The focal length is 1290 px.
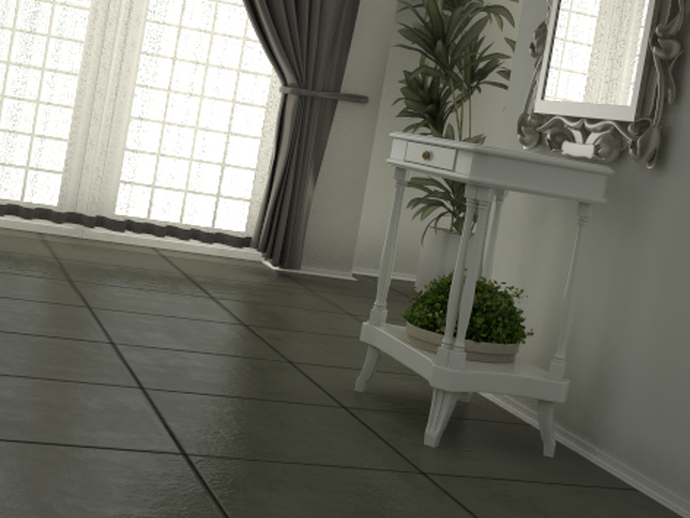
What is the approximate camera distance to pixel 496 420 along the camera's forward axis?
3903mm

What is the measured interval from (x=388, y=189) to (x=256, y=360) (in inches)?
124

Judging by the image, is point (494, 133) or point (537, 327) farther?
point (494, 133)

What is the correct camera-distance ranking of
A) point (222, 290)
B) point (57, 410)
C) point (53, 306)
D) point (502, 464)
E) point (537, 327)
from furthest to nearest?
point (222, 290) → point (53, 306) → point (537, 327) → point (502, 464) → point (57, 410)

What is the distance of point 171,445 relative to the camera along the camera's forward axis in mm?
3012

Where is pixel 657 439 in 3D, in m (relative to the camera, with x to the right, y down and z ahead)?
(0.80, 0.46, 3.34)

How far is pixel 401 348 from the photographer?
12.2 feet

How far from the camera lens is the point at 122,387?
11.5ft

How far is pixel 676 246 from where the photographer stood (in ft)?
11.0

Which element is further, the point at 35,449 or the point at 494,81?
the point at 494,81

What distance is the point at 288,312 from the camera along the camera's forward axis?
536 cm

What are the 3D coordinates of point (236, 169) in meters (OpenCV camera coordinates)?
(-0.56, -0.46, 6.61)

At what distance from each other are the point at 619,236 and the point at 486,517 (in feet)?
3.58

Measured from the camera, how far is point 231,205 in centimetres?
661

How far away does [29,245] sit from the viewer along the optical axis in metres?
6.08

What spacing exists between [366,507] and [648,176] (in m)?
1.31

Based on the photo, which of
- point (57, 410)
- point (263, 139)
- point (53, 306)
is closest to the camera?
point (57, 410)

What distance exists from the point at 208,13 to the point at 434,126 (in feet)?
4.32

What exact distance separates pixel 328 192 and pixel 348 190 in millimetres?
114

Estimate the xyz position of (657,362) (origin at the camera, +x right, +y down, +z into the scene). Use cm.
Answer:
(81, 27, 338)

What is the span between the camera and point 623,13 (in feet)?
11.9

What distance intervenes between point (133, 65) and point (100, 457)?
384 centimetres
